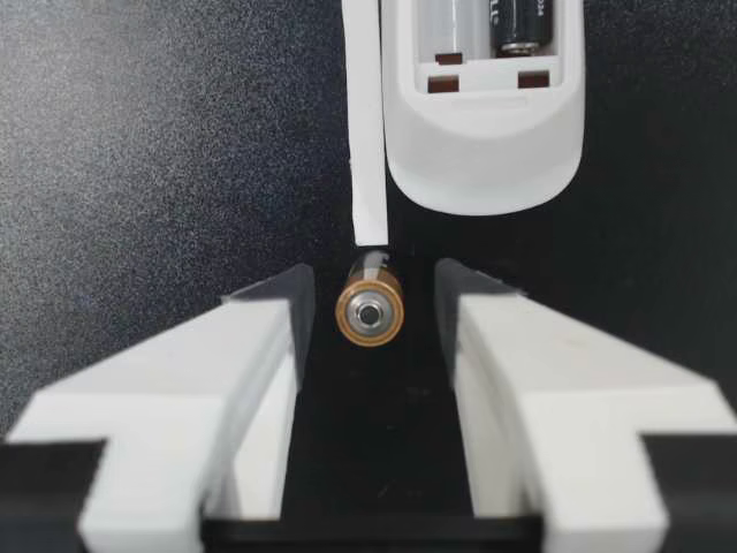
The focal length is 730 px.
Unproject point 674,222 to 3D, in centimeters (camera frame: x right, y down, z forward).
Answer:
(8.0, -1.7, 19.0)

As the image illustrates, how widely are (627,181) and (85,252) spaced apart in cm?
14.4

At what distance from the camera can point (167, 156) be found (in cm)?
19.2

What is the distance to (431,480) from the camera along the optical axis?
20.4cm

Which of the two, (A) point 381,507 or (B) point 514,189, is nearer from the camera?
(B) point 514,189

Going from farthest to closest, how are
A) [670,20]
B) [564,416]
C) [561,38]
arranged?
[670,20] → [561,38] → [564,416]

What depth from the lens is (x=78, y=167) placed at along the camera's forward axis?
19.3 cm

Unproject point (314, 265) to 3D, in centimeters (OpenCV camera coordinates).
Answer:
(-1.3, -0.6, 19.5)

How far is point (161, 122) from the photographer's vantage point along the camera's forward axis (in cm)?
19.0

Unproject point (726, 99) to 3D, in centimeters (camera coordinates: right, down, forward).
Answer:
(9.1, -4.7, 18.5)

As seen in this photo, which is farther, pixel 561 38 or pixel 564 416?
pixel 561 38

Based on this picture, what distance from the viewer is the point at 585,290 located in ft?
0.635

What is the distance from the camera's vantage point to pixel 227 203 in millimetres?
193

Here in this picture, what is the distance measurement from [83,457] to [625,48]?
168mm

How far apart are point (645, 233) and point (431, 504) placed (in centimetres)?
9.3

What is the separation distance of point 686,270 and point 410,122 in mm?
85

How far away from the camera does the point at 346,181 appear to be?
0.191 m

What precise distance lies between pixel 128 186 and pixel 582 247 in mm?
120

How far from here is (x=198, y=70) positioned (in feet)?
0.617

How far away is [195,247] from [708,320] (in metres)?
0.137

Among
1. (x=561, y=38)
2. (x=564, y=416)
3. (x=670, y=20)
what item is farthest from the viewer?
(x=670, y=20)

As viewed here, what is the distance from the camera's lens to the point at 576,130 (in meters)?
0.170

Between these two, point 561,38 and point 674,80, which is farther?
point 674,80
